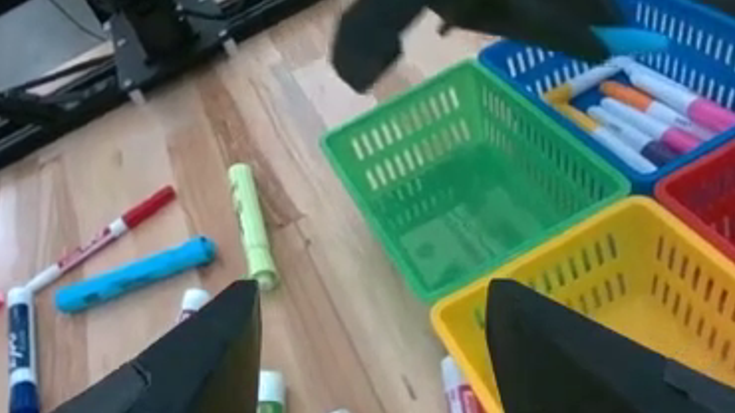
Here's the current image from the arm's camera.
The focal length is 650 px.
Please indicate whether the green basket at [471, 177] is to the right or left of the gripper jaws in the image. right
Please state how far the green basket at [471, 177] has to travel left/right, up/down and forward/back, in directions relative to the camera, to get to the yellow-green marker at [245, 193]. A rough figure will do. 15 cm to the left, 1 cm down, 5 cm forward
